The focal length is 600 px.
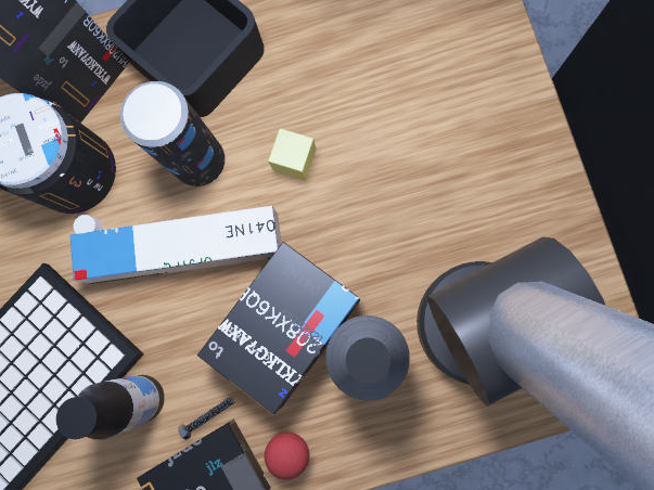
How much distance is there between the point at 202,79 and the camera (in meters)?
0.548

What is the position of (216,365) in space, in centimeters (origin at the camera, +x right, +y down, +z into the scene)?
(-9.2, 10.1, 50.1)

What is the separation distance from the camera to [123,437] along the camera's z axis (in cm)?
56.1

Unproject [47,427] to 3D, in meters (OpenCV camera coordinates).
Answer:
(-0.255, 0.167, 0.553)

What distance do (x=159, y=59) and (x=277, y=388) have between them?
35.1 centimetres

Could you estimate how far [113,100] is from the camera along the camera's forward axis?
61.0 cm

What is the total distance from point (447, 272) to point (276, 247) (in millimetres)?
155

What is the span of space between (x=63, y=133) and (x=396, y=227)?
0.302m

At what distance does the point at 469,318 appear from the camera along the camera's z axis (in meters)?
0.375

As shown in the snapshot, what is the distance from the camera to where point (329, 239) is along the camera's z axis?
1.891 ft

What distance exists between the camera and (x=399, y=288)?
1.855 feet

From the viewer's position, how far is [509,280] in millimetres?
382

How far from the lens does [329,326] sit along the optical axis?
50.0cm

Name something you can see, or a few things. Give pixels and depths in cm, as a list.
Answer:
- bin (188,34): 61.2 cm
- bottle (368,358): 39.9 cm
- jar (41,154): 49.0 cm
- can (172,132): 46.0 cm

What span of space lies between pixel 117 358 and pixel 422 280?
0.291 metres
